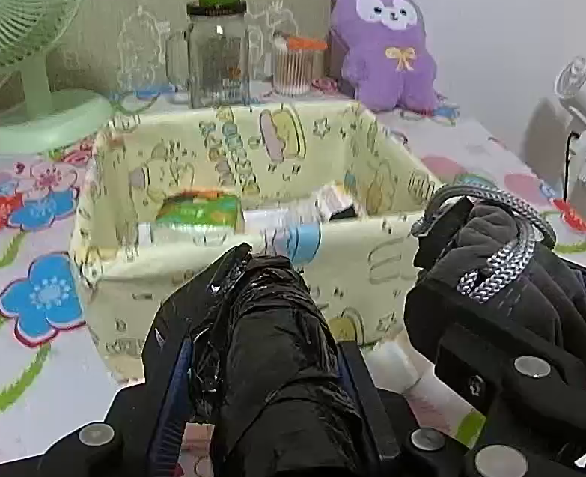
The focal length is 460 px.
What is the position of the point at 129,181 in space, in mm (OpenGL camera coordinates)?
(-119, 42, -320)

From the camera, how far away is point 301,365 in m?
0.085

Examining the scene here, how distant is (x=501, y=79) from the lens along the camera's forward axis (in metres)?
0.766

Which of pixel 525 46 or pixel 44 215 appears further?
pixel 525 46

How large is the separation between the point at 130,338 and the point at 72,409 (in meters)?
0.068

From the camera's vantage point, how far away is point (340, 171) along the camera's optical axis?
1.189 ft

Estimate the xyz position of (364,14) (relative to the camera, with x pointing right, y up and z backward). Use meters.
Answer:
(0.099, 0.298, -0.561)

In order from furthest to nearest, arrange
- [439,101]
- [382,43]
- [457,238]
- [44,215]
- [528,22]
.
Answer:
1. [528,22]
2. [439,101]
3. [382,43]
4. [44,215]
5. [457,238]

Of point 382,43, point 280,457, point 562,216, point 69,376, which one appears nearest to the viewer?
point 280,457

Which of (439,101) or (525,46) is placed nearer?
(439,101)

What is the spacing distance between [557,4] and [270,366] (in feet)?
3.025

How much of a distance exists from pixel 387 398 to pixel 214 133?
10.52 inches

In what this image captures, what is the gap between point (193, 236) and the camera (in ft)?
0.888

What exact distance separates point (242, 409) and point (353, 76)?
1.861 ft

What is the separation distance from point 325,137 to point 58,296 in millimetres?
230

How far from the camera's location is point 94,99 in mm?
554

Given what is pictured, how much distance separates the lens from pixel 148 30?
594 millimetres

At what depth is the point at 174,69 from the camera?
63.5 cm

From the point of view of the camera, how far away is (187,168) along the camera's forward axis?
329 millimetres

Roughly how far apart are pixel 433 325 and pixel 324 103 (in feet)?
0.848

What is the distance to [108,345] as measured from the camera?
0.718 ft

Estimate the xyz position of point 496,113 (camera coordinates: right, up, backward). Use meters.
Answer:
(0.398, 0.238, -0.809)

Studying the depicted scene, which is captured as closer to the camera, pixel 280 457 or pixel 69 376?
pixel 280 457
